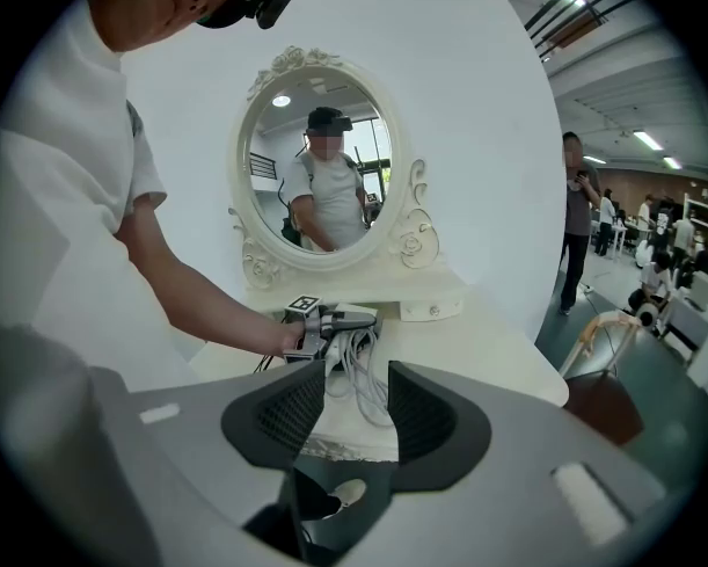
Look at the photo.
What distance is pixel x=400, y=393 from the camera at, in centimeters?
I'd estimate 9.1 cm.
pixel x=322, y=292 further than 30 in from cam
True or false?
false
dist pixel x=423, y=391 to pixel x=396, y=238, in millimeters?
~472 mm
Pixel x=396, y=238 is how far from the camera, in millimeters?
That's 496 mm.
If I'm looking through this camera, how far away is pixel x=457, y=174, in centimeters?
The depth is 39.0 cm.
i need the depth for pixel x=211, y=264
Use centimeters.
65.5 cm from the camera.
